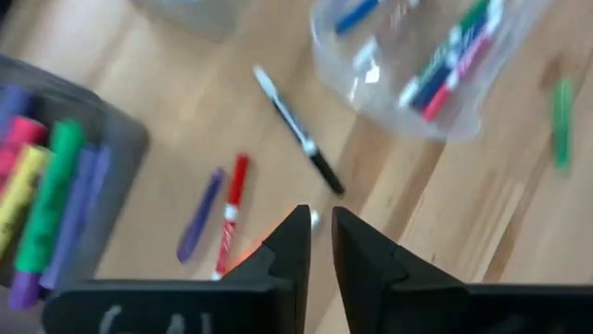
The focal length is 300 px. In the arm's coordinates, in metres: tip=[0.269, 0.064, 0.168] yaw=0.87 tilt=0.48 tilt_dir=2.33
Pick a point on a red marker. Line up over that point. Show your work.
Red marker: pixel (232, 210)
Going straight down, the gripper lands at: (301, 214)
Gap right in the image ≈ -0.061 m
Gap up in the image ≈ 0.004 m
Image right, in the arm's axes = (cos(yaw), sin(yaw)) = (cos(0.87), sin(0.87)) = (0.645, 0.764)
Image up, in the arm's axes = (-sin(yaw), cos(yaw)) = (-0.764, 0.645)
Move = gap right × image right + gap up × image up = -0.061 × (0.645, 0.764) + 0.004 × (-0.764, 0.645) = (-0.042, -0.044) m
New position = tip + move = (0.269, 0.064) + (-0.042, -0.044) = (0.227, 0.020) m
Distance to move = √((-0.042)² + (-0.044)²) = 0.061 m
Lined up to begin with (within 0.02 m)? 0.061 ≥ 0.02, so no
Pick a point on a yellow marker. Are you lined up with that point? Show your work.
Yellow marker: pixel (33, 156)
Going straight down, the gripper lands at: (301, 214)
Gap right in the image ≈ -0.213 m
Gap up in the image ≈ 0.046 m
Image right, in the arm's axes = (cos(yaw), sin(yaw)) = (cos(0.87), sin(0.87)) = (0.645, 0.764)
Image up, in the arm's axes = (-sin(yaw), cos(yaw)) = (-0.764, 0.645)
Move = gap right × image right + gap up × image up = -0.213 × (0.645, 0.764) + 0.046 × (-0.764, 0.645) = (-0.173, -0.133) m
New position = tip + move = (0.269, 0.064) + (-0.173, -0.133) = (0.096, -0.069) m
Distance to move = √((-0.173)² + (-0.133)²) = 0.218 m
Lined up (within 0.02 m)? 0.218 ≥ 0.02, so no
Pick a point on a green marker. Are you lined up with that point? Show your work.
Green marker: pixel (562, 89)
Going straight down, the gripper lands at: (301, 214)
Gap right in the image ≈ 0.253 m
Gap up in the image ≈ 0.118 m
Image right, in the arm's axes = (cos(yaw), sin(yaw)) = (cos(0.87), sin(0.87)) = (0.645, 0.764)
Image up, in the arm's axes = (-sin(yaw), cos(yaw)) = (-0.764, 0.645)
Move = gap right × image right + gap up × image up = 0.253 × (0.645, 0.764) + 0.118 × (-0.764, 0.645) = (0.073, 0.269) m
New position = tip + move = (0.269, 0.064) + (0.073, 0.269) = (0.342, 0.333) m
Distance to move = √(0.073² + 0.269²) = 0.279 m
Lined up (within 0.02 m)? 0.279 ≥ 0.02, so no
